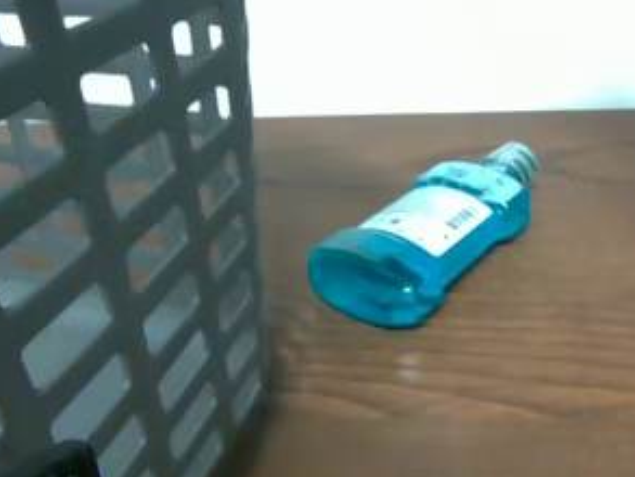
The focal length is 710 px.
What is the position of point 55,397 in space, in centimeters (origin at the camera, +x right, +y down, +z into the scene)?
(-5.7, 3.5, 16.7)

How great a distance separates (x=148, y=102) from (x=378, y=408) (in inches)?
7.76

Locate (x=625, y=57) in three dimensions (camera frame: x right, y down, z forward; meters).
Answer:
(0.254, -0.150, 0.550)

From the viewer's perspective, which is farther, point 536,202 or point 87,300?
point 536,202

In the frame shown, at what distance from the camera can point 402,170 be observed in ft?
1.710

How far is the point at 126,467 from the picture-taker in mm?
201

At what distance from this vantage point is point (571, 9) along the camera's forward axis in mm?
539

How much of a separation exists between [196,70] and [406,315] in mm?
204

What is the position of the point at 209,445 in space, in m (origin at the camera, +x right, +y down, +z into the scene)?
(-0.036, 0.071, 0.250)

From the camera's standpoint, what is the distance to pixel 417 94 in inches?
23.84

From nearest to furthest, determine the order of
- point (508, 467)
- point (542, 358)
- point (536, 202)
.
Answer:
1. point (508, 467)
2. point (542, 358)
3. point (536, 202)

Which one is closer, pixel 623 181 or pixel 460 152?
pixel 623 181

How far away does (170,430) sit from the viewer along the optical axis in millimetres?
221

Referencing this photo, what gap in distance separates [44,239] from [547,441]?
22.3cm

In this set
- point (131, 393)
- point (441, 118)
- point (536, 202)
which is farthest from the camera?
point (441, 118)

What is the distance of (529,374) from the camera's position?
1.079 ft

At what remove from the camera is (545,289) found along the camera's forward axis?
0.382 m

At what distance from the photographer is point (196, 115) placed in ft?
0.686

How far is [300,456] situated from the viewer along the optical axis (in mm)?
309

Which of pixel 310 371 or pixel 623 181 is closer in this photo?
pixel 310 371

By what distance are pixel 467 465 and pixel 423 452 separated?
0.020 metres

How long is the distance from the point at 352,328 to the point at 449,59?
0.301m

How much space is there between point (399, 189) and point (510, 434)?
0.234 m
